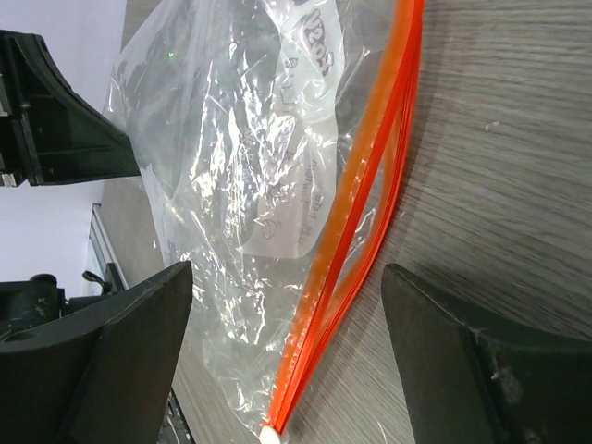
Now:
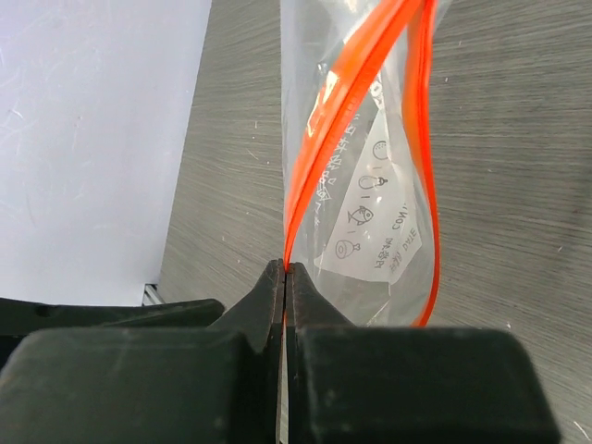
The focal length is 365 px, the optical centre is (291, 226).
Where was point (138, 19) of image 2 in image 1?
out of view
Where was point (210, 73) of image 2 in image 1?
out of view
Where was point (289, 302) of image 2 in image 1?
on the gripper
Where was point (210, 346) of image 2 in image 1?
on the gripper
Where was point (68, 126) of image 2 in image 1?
out of view
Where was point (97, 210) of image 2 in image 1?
hidden
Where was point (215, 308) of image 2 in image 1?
moved
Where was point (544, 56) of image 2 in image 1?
out of view
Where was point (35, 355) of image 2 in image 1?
on the gripper
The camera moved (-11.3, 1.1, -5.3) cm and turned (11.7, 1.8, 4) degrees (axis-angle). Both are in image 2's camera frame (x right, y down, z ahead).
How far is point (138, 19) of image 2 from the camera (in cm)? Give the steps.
Same point in image 1: out of view, so can't triangulate
Depth ≈ 63.2 cm
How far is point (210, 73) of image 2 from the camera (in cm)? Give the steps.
Same point in image 1: out of view, so can't triangulate
Depth ≈ 61.9 cm
